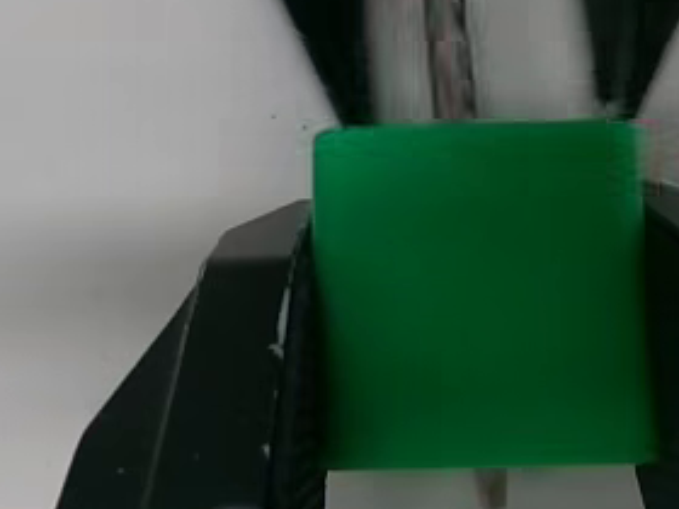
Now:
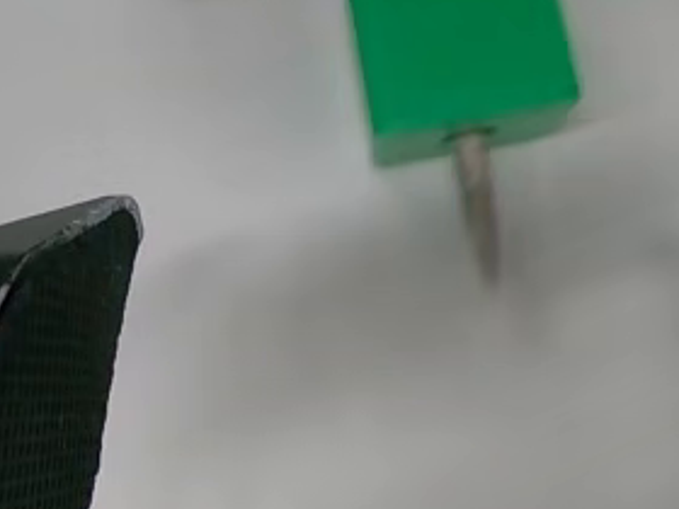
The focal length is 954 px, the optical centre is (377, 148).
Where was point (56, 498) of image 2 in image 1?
on the gripper
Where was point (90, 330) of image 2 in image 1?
on the gripper
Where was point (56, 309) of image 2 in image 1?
on the gripper
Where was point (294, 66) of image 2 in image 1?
hidden
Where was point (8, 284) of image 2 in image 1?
on the gripper
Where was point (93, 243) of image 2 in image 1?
on the gripper
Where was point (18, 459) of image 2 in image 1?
on the gripper
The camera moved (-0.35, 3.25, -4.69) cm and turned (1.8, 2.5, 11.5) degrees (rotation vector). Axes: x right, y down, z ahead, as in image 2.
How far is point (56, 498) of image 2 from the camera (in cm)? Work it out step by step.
In image 1: it moves with the camera, so can't triangulate
Depth ≈ 7.8 cm
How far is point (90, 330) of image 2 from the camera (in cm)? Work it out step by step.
In image 1: it moves with the camera, so can't triangulate
Depth ≈ 8.8 cm
